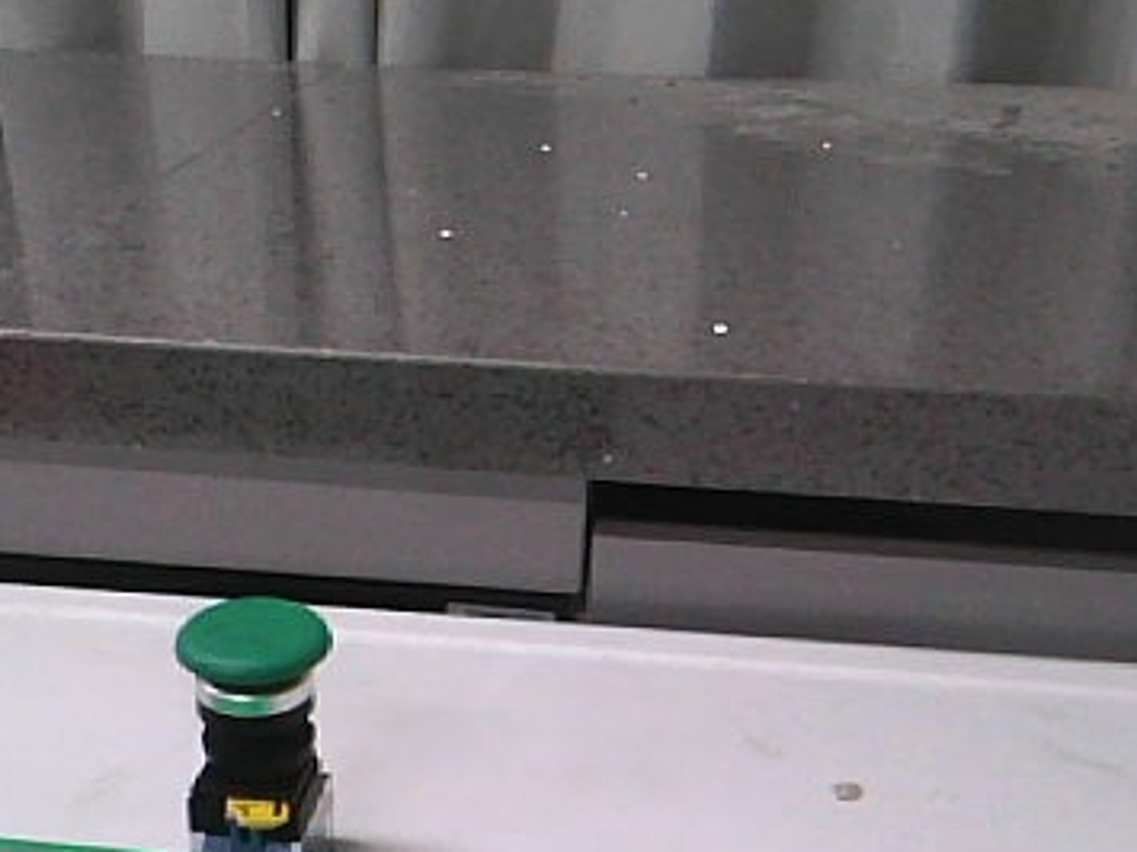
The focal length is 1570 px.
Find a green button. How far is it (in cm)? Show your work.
Location: (251, 642)
Opposite edges: (177, 643), (331, 643)
Apparent size = 331 - 177 = 154 px
Actual size ~ 3.7 cm
Depth = focal length * actual size / apparent size = 1570 * 3.7 / 154 = 37.7 cm
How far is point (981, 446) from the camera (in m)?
0.50
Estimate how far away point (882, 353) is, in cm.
52.7
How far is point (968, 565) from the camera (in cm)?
53.7
